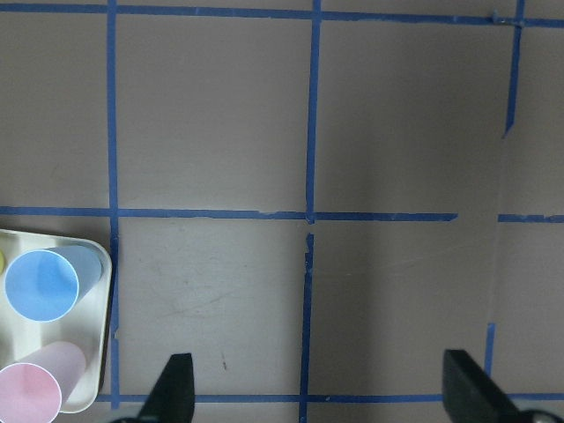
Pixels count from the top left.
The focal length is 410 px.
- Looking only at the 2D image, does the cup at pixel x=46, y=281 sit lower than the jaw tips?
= no
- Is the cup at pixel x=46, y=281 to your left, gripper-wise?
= yes
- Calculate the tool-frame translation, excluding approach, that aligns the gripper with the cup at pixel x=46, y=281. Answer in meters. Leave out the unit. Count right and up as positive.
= (-0.288, -0.056)
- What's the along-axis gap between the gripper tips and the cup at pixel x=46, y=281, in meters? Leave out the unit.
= 0.302
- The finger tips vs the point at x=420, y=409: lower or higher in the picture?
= higher
